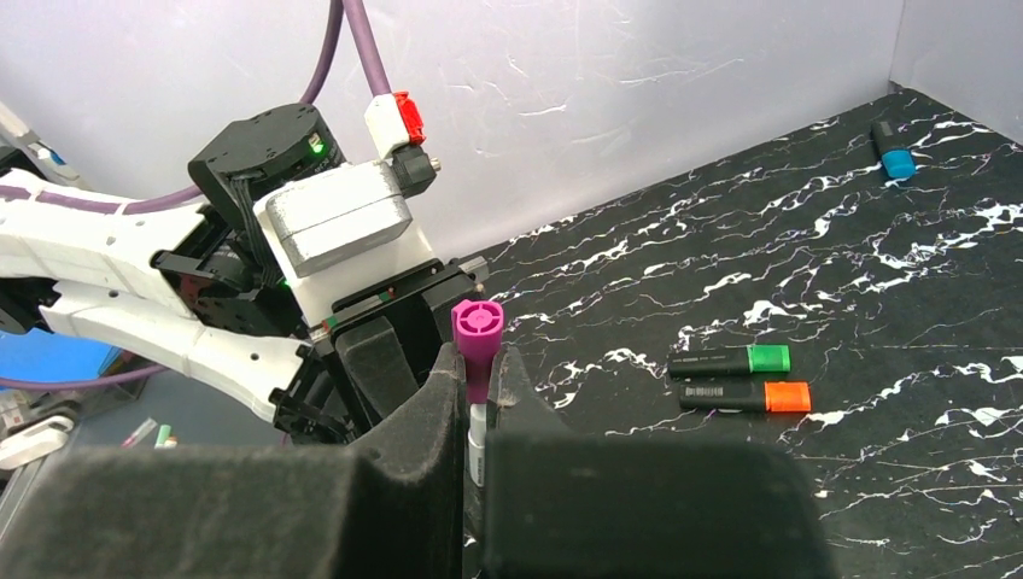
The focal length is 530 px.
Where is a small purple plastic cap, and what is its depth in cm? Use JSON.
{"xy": [478, 316], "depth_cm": 12.9}
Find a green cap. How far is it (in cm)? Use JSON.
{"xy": [769, 356], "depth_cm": 47.6}
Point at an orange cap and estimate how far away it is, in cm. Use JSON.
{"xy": [787, 395], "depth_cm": 44.8}
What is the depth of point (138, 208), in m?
0.33
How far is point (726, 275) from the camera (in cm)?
57.2
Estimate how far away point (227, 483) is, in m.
0.03
